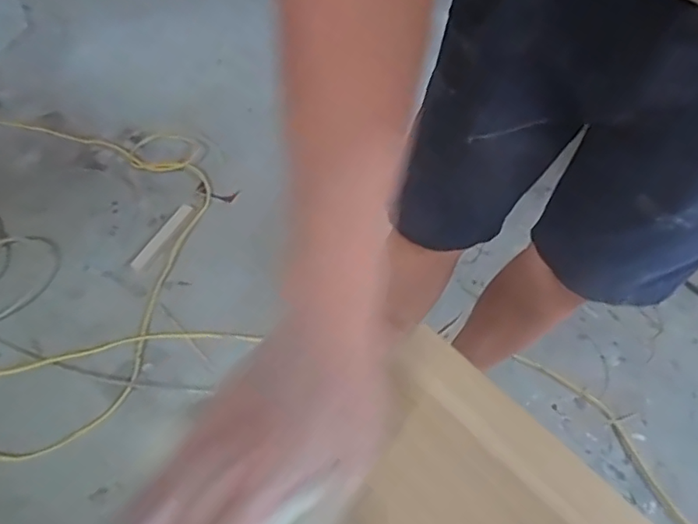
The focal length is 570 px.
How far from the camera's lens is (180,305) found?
1195 millimetres

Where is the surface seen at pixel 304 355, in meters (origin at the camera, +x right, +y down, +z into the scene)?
(-0.024, 0.051, 0.308)

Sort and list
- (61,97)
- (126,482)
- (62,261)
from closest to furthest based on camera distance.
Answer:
(126,482)
(62,261)
(61,97)

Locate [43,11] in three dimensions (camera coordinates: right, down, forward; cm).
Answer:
(-93.6, -76.6, 169.7)

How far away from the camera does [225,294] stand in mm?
1216

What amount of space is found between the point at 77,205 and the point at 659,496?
1.36m

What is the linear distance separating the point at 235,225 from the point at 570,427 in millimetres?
835

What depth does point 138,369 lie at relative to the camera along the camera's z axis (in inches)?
42.77

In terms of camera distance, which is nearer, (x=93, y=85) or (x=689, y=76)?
(x=689, y=76)

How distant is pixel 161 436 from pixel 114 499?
0.405 feet

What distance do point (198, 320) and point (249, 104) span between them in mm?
794

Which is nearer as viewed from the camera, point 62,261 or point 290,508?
point 290,508

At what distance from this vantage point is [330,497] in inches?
11.54

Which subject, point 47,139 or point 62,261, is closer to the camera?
point 62,261

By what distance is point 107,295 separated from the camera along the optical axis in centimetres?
117.5

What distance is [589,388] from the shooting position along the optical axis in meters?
1.18

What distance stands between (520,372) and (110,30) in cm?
154.5

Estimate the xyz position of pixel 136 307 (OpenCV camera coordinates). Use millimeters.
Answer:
(-444, 95, 1167)

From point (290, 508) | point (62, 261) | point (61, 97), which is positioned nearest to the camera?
point (290, 508)

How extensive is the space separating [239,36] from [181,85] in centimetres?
30.6

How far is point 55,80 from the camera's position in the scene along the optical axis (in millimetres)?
1562

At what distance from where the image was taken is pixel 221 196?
1.38 meters

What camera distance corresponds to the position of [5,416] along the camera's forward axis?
3.264 ft
